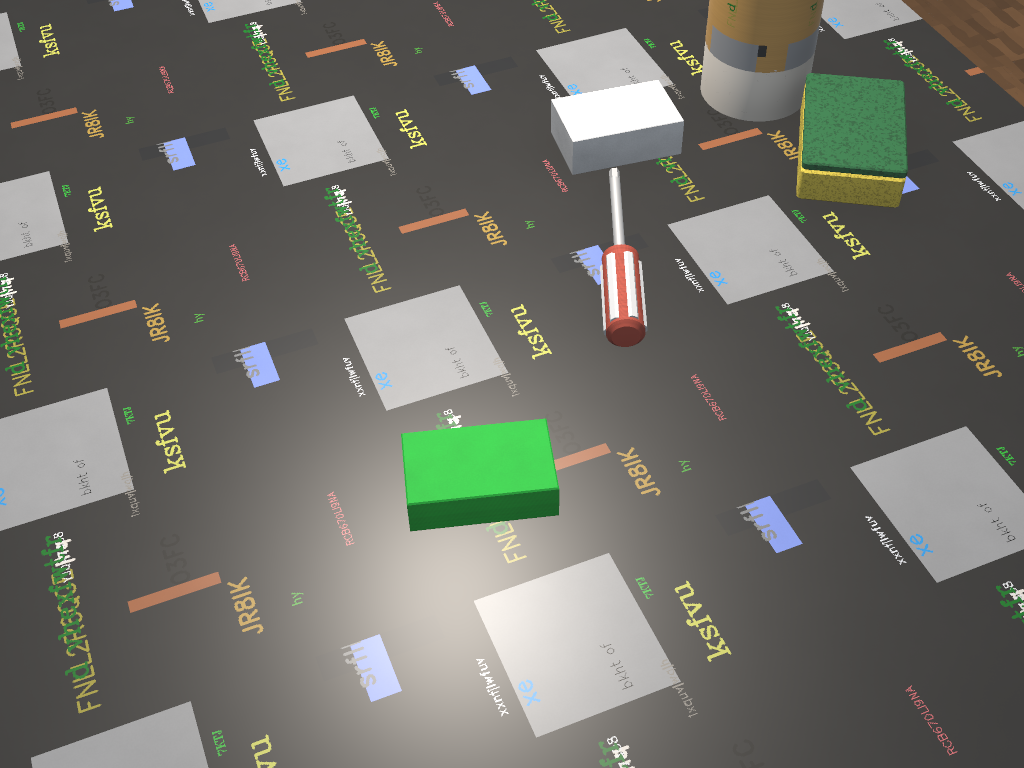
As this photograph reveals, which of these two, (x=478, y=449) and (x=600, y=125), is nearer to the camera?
(x=478, y=449)

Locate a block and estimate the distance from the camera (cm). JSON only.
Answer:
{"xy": [616, 126], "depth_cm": 86.4}

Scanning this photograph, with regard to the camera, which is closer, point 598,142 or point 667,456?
point 667,456

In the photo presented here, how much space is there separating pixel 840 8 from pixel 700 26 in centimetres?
11.2

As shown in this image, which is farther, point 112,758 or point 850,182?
point 850,182

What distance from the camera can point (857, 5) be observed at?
1009 mm

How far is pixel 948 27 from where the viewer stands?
7.279 feet

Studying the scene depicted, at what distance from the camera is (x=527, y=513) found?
0.679 meters

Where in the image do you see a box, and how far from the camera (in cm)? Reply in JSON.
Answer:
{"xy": [479, 474], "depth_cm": 67.3}

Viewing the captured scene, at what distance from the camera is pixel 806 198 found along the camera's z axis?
2.791 feet

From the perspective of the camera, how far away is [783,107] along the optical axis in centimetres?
90.7

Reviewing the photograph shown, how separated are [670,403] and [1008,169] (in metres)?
0.317

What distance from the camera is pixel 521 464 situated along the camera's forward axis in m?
0.677

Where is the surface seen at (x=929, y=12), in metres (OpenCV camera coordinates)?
(0.721, -0.641, 2.251)

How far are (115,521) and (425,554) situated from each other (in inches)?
6.55

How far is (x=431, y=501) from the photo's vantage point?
0.662m

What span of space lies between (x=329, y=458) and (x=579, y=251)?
21.9 centimetres

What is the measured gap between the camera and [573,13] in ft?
3.311

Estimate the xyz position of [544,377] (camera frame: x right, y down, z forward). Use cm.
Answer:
(1.9, -0.4, 75.1)
